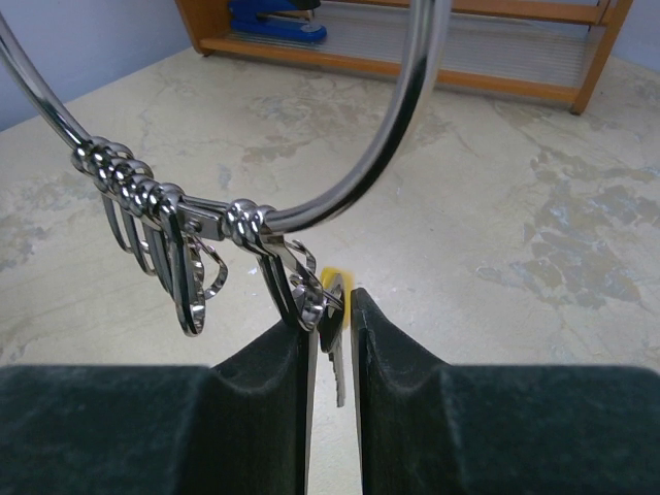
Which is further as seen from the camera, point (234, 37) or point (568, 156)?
point (234, 37)

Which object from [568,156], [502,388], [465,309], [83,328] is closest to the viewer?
[502,388]

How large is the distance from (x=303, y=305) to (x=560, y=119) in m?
0.41

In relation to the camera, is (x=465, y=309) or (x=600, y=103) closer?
(x=465, y=309)

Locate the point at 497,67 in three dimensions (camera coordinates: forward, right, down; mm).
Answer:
(470, 188, -217)

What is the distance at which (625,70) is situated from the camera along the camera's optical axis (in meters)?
0.44

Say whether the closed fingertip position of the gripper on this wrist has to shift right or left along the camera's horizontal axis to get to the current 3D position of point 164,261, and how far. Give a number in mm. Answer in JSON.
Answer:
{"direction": "left", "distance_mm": 39}

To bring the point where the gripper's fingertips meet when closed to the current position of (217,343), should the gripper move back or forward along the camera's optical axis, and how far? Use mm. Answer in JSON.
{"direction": "forward", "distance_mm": 160}

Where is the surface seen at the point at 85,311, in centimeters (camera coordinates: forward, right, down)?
(34.1, -21.4, 5.0)

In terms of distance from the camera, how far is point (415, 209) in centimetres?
36.3

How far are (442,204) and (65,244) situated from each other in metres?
0.36

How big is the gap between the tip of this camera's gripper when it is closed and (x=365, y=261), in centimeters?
19.0

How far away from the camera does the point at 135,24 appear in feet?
1.82

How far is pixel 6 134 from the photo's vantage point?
512 mm

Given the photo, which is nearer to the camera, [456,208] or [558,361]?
[558,361]

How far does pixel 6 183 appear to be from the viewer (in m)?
0.45

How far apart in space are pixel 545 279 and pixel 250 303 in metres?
0.23

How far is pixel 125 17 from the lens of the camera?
543 mm

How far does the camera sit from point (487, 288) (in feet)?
1.02

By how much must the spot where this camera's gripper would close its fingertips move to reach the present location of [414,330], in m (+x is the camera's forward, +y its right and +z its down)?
(0.148, 0.058, 0.041)

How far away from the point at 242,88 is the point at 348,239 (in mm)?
281

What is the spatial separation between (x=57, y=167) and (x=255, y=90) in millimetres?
246

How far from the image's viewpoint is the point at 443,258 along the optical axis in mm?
330

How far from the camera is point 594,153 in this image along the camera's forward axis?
1.236 ft

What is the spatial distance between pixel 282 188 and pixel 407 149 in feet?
0.43

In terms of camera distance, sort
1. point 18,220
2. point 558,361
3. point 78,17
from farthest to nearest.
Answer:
point 78,17 → point 18,220 → point 558,361

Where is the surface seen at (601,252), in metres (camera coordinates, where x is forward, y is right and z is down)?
(0.316, 0.209, -0.001)
